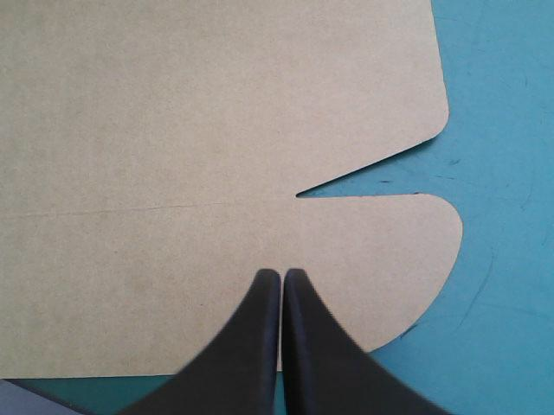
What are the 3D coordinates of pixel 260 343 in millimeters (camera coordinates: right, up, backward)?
(-3, -29, -81)

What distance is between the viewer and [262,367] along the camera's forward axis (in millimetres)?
73

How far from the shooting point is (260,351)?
78mm

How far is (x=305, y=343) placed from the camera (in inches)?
3.20

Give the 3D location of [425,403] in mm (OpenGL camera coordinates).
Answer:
(22, -31, -63)

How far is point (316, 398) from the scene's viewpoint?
0.063 metres

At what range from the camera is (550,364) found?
22.1 centimetres

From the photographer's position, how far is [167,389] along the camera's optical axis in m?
0.065

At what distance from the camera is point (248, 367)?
0.237ft

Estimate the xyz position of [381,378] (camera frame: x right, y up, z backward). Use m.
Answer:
(0.017, -0.031, -0.070)

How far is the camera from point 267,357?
0.077 m

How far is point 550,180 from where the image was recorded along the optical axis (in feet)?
0.814
